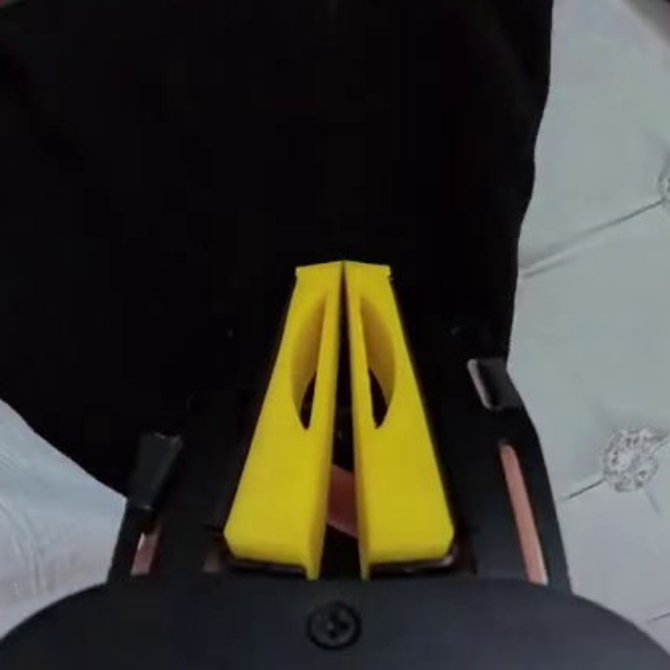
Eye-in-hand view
From this vantage point, how far off is the spot at (610, 241)? (Unit: cm) Roughly is fine.
Around 24 cm.

How far away does the spot at (8, 248) sit from the point where this was shot? (Unit: cm) Roughly is fine.
Around 31 cm.

Say which is more distant from the camera: the spot at (465, 112) or the spot at (11, 391).
The spot at (11, 391).

the spot at (648, 217) further than 40 cm from cam
True or false?
False.

How much distance separates the camera from the spot at (337, 616)? (Unit: cm) Roughly is fine.
Around 5 cm.

